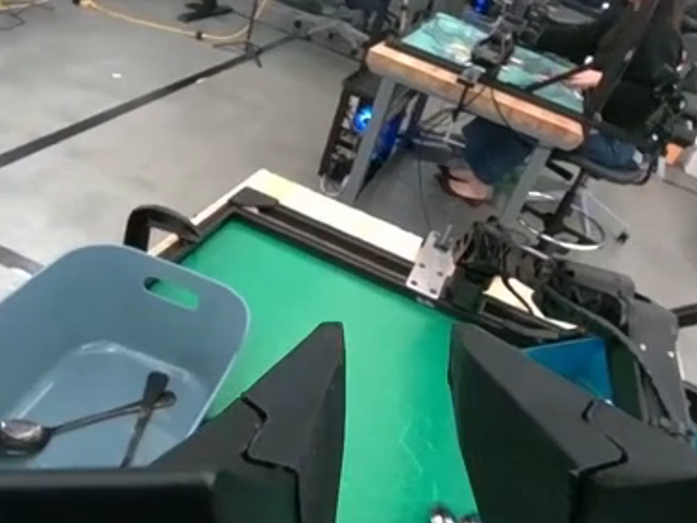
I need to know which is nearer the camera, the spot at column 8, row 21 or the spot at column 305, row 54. the spot at column 8, row 21
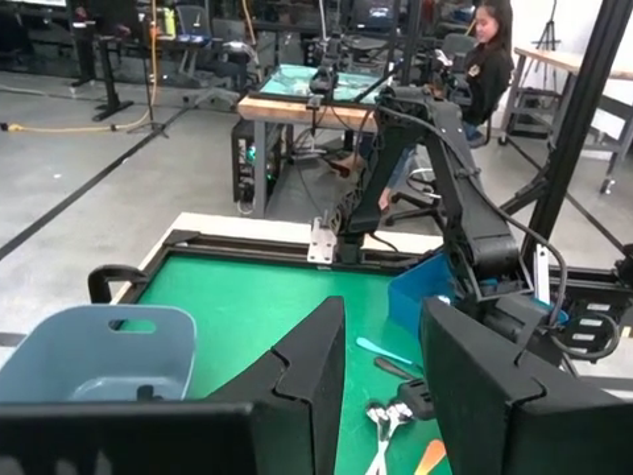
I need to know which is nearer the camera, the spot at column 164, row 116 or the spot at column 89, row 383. the spot at column 89, row 383
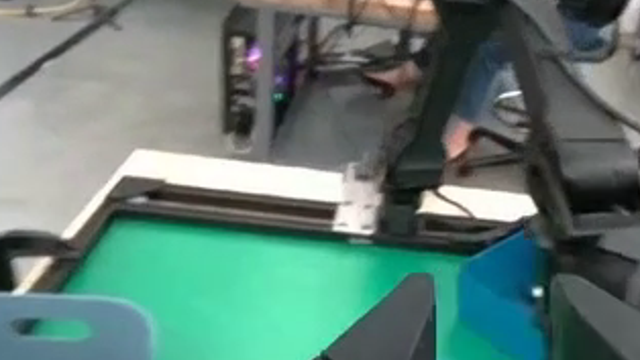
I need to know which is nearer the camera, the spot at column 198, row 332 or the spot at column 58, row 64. the spot at column 198, row 332
